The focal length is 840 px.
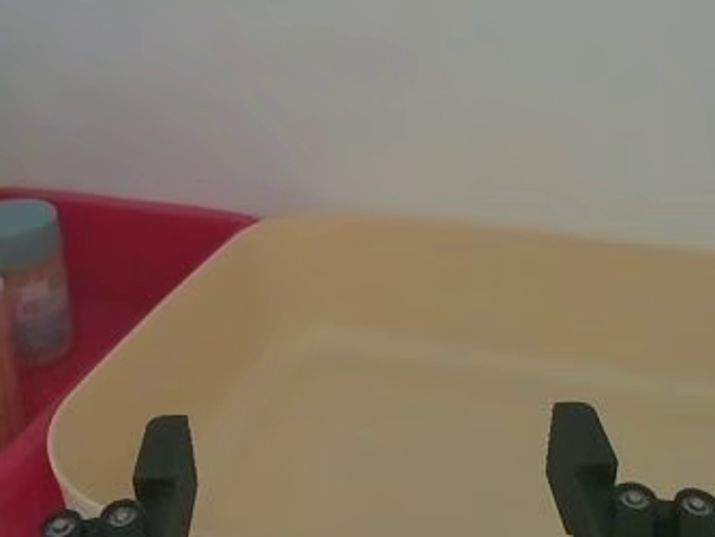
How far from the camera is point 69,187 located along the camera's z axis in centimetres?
50.5

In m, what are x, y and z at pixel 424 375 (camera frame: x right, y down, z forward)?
(0.035, 0.056, 0.444)

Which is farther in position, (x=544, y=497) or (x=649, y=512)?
(x=544, y=497)

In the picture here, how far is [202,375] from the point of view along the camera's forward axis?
386 mm

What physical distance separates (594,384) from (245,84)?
0.788 feet

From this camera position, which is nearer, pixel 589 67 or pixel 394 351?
pixel 589 67

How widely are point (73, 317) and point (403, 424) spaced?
19.1 cm

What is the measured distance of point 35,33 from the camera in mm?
470

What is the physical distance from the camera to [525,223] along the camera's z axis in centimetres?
43.6

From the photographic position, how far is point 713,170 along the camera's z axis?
1.310 feet

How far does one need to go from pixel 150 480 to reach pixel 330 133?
311 mm

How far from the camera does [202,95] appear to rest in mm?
459

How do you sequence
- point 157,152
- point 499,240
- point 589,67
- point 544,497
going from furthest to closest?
point 157,152 → point 499,240 → point 589,67 → point 544,497

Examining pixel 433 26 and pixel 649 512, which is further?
pixel 433 26

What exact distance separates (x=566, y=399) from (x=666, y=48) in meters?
0.175

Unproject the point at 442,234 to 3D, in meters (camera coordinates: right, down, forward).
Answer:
(0.043, -0.018, 0.438)

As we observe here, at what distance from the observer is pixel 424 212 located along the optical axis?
1.473ft

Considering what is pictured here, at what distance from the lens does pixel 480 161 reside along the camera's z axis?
429 millimetres

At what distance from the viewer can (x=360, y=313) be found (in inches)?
18.31

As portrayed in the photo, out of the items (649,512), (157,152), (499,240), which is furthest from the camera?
(157,152)

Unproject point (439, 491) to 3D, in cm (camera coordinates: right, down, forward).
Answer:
(3.6, 9.8, 36.9)

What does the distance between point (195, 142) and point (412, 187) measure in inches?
4.94

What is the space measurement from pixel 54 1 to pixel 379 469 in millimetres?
307
